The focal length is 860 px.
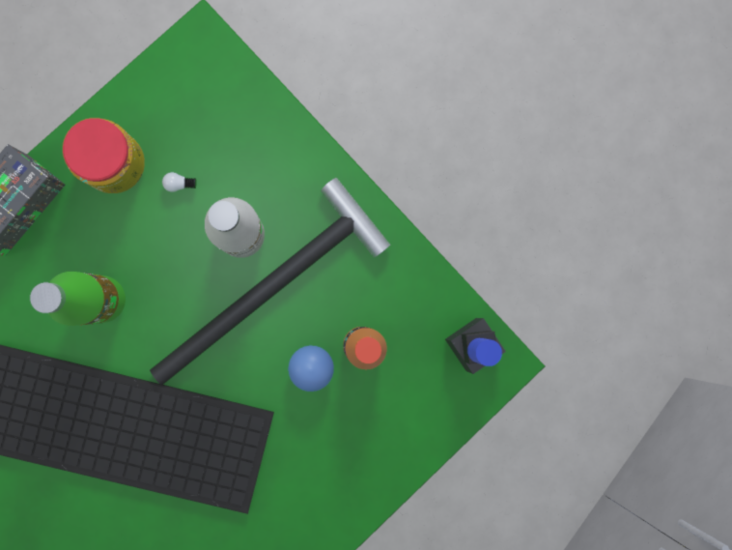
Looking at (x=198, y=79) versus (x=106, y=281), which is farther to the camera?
(x=198, y=79)

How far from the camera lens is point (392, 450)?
3.641ft

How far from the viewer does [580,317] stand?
194.6cm

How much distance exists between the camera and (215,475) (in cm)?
107.7

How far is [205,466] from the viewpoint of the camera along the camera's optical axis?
1080 millimetres

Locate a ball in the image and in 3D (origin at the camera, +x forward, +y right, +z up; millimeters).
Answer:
(311,368), at (1050, -66, -114)

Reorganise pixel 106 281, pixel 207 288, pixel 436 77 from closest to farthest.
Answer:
pixel 106 281 < pixel 207 288 < pixel 436 77

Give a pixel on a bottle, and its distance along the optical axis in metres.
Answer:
(235, 227), 0.893 metres

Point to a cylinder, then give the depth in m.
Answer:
[485, 352], 0.985 m

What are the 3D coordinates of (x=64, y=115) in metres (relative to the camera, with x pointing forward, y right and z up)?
(1.887, -0.658, 0.347)

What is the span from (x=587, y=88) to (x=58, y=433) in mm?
1406

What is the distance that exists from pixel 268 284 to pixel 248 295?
0.03m

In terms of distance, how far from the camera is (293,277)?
1089 millimetres

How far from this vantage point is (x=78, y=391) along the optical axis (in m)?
1.07

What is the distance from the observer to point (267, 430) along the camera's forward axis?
3.565 ft

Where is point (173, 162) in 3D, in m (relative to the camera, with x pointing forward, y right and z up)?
(1.104, -0.246, 0.143)

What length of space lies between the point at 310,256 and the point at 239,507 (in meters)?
0.33

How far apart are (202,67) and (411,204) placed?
88.4cm

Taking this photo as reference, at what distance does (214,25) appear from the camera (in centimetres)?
111.4

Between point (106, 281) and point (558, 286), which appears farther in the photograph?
point (558, 286)
